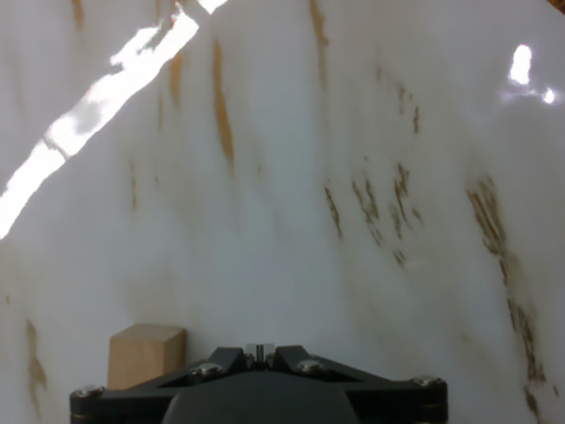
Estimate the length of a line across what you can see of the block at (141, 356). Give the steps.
Actual size: about 3.9 cm
Edge pixels: (110, 356), (184, 356)
Size in the image = 184 - 110 = 74 px
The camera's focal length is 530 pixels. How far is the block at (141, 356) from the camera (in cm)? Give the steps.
Depth = focal length * actual size / size in the image = 530 * 3.9 / 74 = 27.9 cm
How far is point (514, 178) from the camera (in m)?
0.267
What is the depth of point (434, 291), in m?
0.272
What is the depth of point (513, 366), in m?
0.263
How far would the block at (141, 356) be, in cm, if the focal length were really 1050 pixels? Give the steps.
Depth = focal length * actual size / size in the image = 1050 * 3.9 / 74 = 55.3 cm
